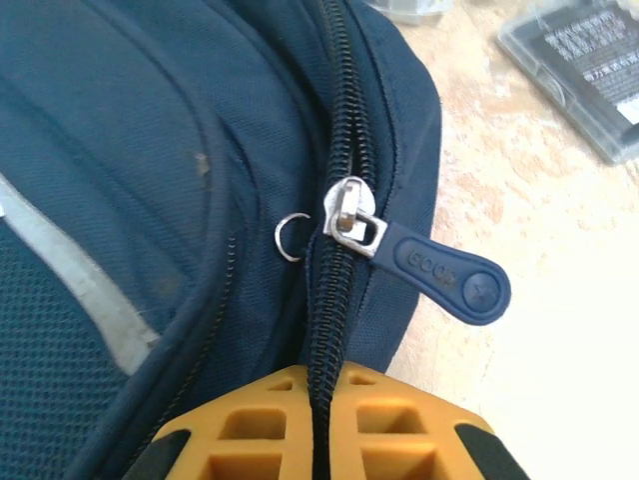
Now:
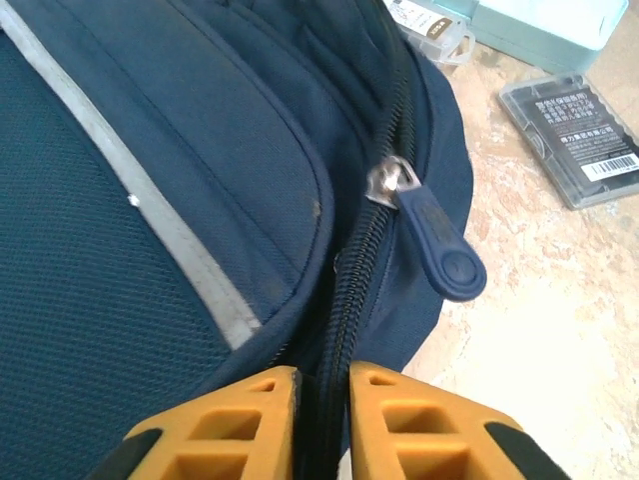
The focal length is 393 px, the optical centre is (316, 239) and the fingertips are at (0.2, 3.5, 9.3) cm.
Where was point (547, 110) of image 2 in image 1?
[562, 44]
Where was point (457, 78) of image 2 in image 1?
[444, 29]
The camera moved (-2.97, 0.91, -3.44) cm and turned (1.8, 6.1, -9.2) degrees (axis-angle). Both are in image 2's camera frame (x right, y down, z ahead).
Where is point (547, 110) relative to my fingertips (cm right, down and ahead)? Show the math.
Match in image 1: (562, 44)
Lens distortion: small
Without the rotation = (562, 44) rotated by (-1.8, -6.1, 9.2) degrees = (529, 106)
Disparity in x = 529 - 547 = -18 px
Pixels from centre = 529 - 316 = 213 px
Depth = (focal length * move right - pixels from centre * move ahead) / disparity = (393 * (-2.97) - 213 * (-3.44)) / (-18) = (-1167.21 - (-732.72)) / (-18) = -434.49 / (-18) = 24.1 cm
Right of the camera ≈ 14.4 cm
Down from the camera ≈ -8.0 cm
From the fingertips = (right, down, depth) - fingertips = (14.4, -8.0, 24.1) - (0.2, 3.5, 9.3) = (14.2, -11.5, 14.8) cm
Between the fingers? no
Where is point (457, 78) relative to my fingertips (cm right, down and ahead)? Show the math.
Match in image 1: (444, 29)
Lens distortion: small
Without the rotation = (444, 29) rotated by (-1.8, -6.1, 9.2) degrees = (427, 70)
Disparity in x = 427 - 457 = -30 px
Pixels from centre = 427 - 316 = 111 px
Depth = (focal length * move right - pixels from centre * move ahead) / disparity = (393 * (-2.97) - 111 * (-3.44)) / (-30) = (-1167.21 - (-381.84)) / (-30) = -785.37 / (-30) = 26.2 cm
Right of the camera ≈ 9.6 cm
Down from the camera ≈ -10.9 cm
From the fingertips = (right, down, depth) - fingertips = (9.6, -10.9, 26.2) - (0.2, 3.5, 9.3) = (9.4, -14.4, 16.9) cm
Between the fingers? no
